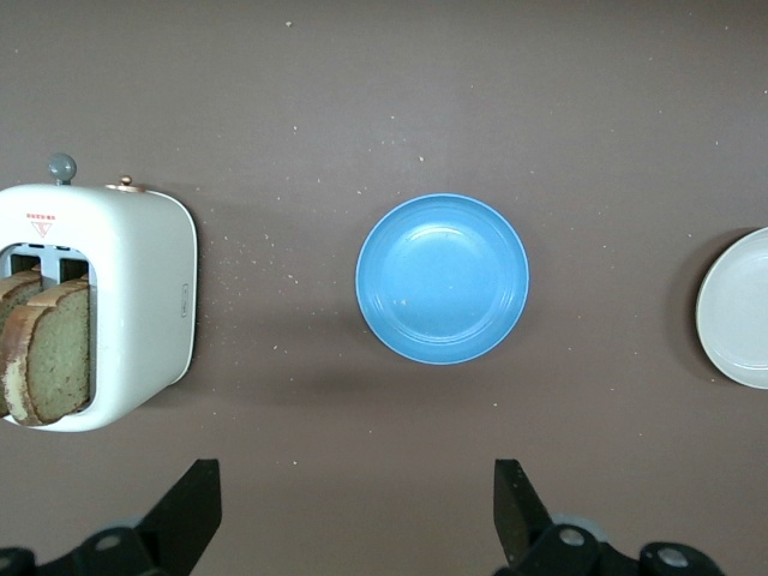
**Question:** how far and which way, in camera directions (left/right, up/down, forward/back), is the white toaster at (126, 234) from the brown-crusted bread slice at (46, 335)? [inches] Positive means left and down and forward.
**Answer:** [-1.2, -3.3, 2.2]

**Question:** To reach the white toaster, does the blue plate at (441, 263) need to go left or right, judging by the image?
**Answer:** left

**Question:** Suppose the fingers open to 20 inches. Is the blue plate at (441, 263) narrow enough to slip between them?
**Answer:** Yes.

